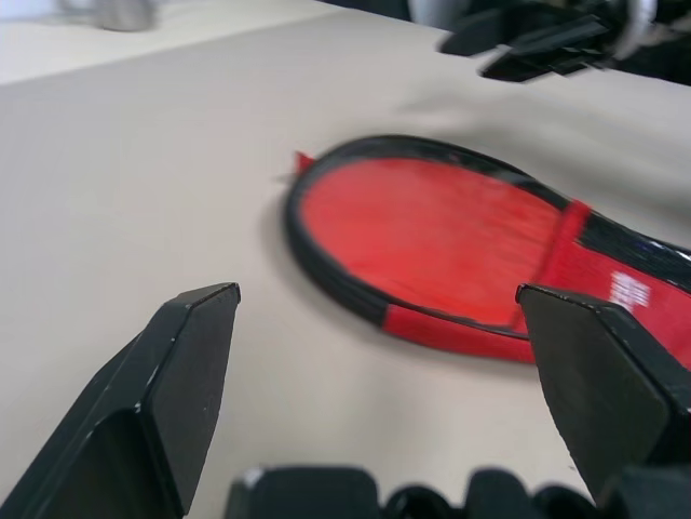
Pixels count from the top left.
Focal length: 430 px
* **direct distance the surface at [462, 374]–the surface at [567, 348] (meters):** 0.110
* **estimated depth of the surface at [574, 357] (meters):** 0.079
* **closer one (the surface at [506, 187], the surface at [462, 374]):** surface at [462, 374]
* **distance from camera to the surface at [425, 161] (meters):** 0.322
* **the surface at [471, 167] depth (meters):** 0.318
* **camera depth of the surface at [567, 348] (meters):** 0.082
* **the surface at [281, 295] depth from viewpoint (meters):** 0.215
